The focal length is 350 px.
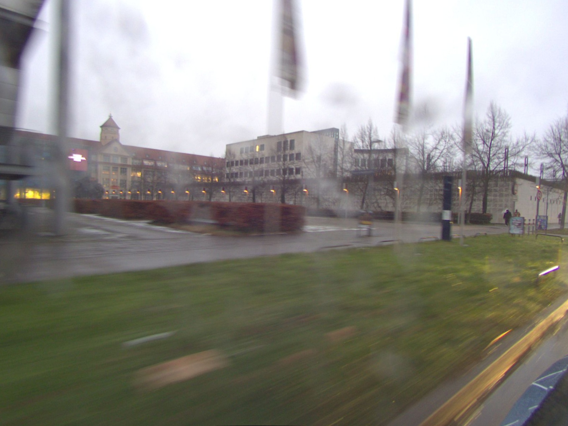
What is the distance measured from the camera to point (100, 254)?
8.78 meters

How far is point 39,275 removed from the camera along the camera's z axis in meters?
6.12

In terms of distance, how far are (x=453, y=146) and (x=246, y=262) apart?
36201mm

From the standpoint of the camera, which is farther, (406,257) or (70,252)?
(406,257)

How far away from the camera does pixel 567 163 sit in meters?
29.6

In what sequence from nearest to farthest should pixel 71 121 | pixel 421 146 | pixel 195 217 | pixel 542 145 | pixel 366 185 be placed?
pixel 71 121 < pixel 195 217 < pixel 542 145 < pixel 421 146 < pixel 366 185

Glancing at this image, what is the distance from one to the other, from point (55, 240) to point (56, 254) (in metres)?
2.53

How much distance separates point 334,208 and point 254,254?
42.4m

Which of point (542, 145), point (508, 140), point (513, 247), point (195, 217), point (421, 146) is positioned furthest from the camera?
point (421, 146)

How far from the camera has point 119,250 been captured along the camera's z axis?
9.40 meters

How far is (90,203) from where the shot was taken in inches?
1107

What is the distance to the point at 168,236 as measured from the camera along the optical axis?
12898 mm

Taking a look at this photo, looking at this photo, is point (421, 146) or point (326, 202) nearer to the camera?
point (421, 146)

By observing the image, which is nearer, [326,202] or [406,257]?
[406,257]

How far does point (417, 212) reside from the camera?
4282 centimetres

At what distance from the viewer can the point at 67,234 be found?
12136mm

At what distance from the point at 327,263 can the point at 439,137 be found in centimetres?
3802

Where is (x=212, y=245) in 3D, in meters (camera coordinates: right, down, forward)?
(-2.32, 1.01, 11.29)

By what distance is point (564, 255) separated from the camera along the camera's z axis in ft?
37.3

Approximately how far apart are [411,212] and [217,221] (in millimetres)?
34981

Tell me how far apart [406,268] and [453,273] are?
98 cm

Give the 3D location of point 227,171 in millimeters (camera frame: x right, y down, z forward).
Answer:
(-11832, -8275, 72073)

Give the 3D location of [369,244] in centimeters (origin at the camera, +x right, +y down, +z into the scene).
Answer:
(294, 103, 1241)
